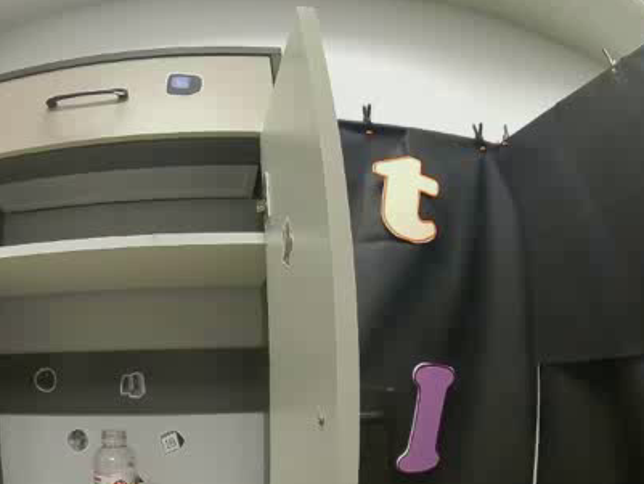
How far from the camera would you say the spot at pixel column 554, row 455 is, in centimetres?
About 104.9 cm
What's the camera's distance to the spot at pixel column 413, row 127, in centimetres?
About 141.3 cm
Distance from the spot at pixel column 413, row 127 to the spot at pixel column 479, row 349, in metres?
About 0.743 m
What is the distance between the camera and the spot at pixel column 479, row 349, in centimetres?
About 117.9 cm
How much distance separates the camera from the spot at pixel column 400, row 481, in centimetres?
About 101.1 cm
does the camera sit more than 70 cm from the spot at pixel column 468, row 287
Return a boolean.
True
